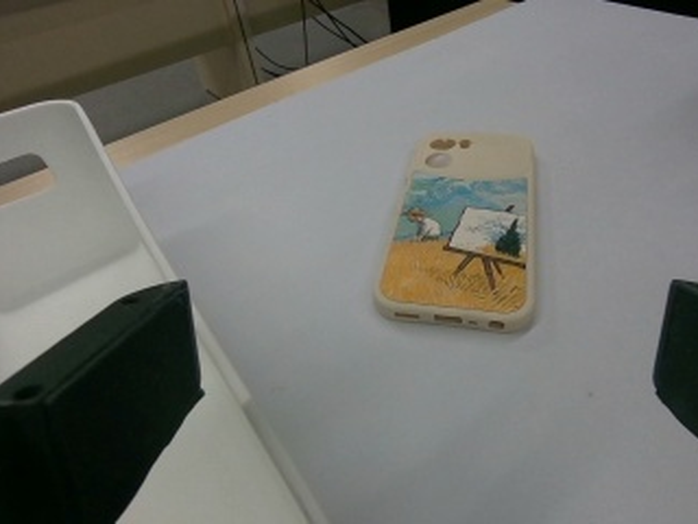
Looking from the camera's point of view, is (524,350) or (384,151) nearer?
(524,350)

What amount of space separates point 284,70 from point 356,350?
2157mm

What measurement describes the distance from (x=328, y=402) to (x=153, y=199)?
21.8 cm

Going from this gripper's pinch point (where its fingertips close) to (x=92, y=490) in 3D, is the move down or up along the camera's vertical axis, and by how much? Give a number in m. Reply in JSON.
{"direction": "down", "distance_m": 0.022}

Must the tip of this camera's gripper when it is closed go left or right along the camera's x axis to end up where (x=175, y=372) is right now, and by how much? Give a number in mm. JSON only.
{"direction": "left", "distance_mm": 48}

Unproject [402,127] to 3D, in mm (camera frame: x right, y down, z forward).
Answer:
(44, -109, 382)

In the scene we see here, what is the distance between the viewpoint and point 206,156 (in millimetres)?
389

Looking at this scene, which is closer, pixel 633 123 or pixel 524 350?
pixel 524 350

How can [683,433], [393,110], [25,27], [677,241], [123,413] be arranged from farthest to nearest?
[25,27] > [393,110] > [677,241] > [683,433] > [123,413]

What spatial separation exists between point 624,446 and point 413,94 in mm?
335

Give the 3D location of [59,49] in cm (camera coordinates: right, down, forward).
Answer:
(-82.3, -61.0, 142.0)

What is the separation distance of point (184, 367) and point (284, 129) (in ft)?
1.130

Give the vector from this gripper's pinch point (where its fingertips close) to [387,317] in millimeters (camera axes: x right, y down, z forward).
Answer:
(1, 21, 129)

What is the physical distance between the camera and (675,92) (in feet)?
1.206

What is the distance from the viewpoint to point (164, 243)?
0.312 m

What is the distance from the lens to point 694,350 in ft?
0.230

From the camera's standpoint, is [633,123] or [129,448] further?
[633,123]

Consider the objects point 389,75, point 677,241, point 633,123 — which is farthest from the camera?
point 389,75

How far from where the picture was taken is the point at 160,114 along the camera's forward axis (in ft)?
6.830

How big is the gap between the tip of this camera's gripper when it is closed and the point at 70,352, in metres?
0.072

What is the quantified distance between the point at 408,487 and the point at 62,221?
0.231 meters

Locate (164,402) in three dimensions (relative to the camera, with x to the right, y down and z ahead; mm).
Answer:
(-30, 23, 79)

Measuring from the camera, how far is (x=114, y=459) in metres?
0.068

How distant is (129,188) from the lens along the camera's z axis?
1.201 ft

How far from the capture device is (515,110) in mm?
378

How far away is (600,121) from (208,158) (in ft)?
1.013

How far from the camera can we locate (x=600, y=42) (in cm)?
45.2
